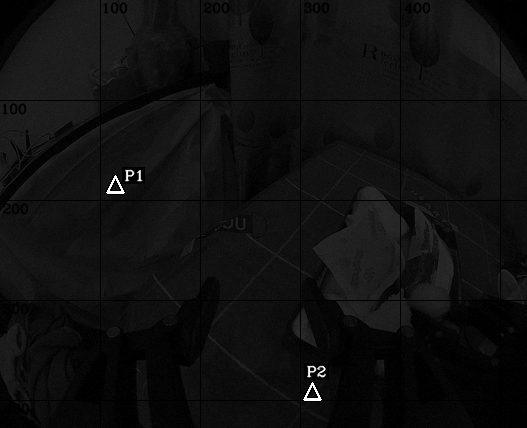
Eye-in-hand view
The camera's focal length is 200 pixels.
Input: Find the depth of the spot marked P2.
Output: 13.5 centimeters
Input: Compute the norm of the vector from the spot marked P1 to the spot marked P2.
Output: 61.4 centimeters
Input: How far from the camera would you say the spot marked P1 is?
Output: 45.2 centimeters
